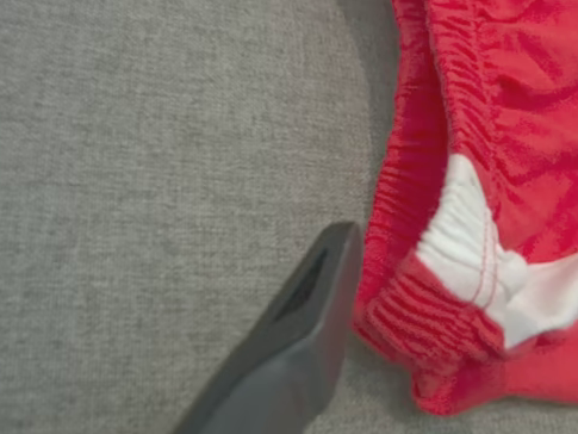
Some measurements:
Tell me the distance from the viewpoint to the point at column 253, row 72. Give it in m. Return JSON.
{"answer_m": 0.147}
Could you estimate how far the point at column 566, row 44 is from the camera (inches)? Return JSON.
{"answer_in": 5.3}
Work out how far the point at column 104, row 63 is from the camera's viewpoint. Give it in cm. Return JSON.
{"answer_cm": 13.9}
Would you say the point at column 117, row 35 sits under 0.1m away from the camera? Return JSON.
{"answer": false}
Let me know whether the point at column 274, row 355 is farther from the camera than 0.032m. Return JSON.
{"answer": true}
